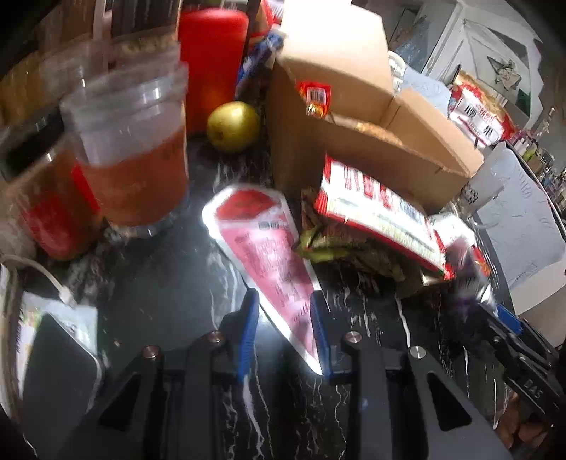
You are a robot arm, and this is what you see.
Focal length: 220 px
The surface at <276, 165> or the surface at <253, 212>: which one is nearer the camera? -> surface at <253, 212>
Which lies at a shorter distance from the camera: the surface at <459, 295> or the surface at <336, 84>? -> surface at <459, 295>
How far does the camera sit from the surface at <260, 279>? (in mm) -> 141
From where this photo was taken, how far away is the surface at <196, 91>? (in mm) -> 168
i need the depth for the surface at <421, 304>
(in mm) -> 172
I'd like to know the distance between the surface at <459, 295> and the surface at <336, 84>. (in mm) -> 356
